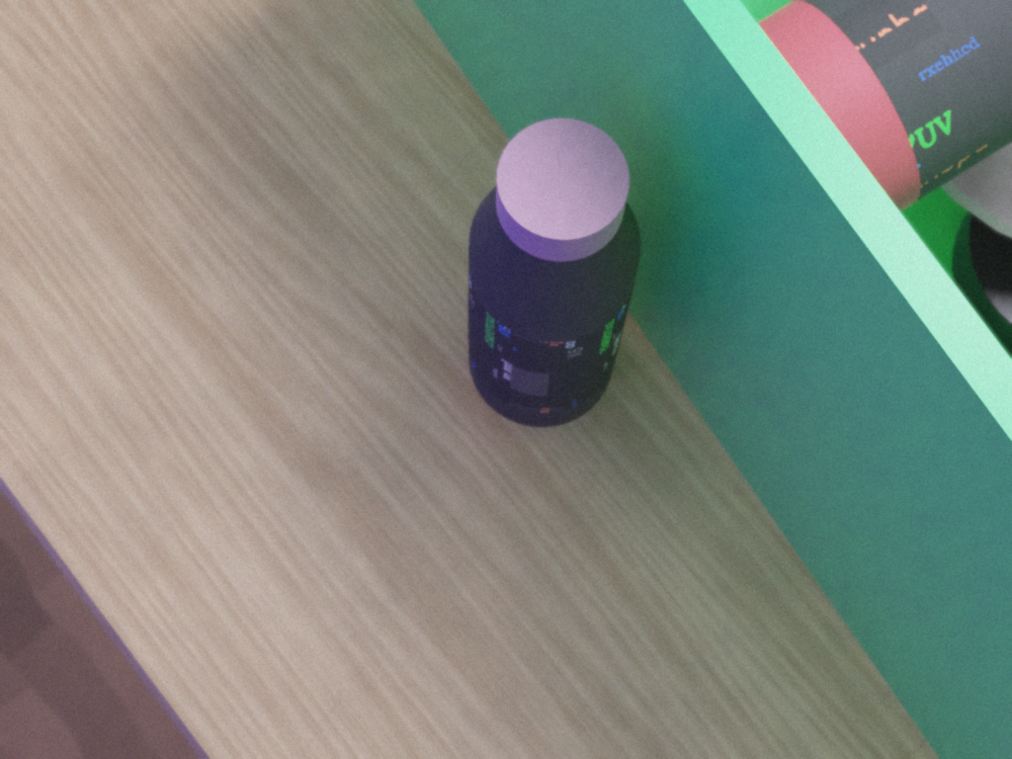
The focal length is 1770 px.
Question: Give me the range from the camera to the spot at pixel [327, 179].
Answer: ~536mm

Question: Give me the range from the camera to the spot at pixel [927, 629].
Answer: ~437mm

Question: Give me the range from the camera to the bottle @ [551, 274].
Answer: ~415mm

Question: Give me the range from the camera to the spot at pixel [717, 207].
Answer: ~411mm

Question: Give me the range from the camera to the spot at pixel [18, 253].
Answer: ~526mm

Question: Give me the range from the camera to the spot at pixel [460, 312].
Answer: ~523mm

Question: What is the distance between the bottle @ [551, 274] and the spot at pixel [97, 519], measured point to point?
Answer: ~166mm

